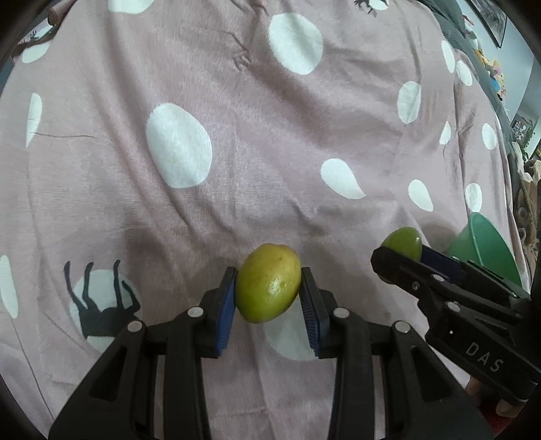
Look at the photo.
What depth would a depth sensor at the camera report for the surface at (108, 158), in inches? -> 4.7 inches
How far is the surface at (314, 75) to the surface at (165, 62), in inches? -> 5.8 inches
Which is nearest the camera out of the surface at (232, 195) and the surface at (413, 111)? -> the surface at (232, 195)
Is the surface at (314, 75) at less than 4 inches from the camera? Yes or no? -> no
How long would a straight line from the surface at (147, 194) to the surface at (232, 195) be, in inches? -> 2.9 inches
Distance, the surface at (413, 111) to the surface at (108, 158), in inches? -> 15.3 inches
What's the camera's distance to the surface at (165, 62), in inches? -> 4.9 inches
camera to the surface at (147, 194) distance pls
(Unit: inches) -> 5.6 inches
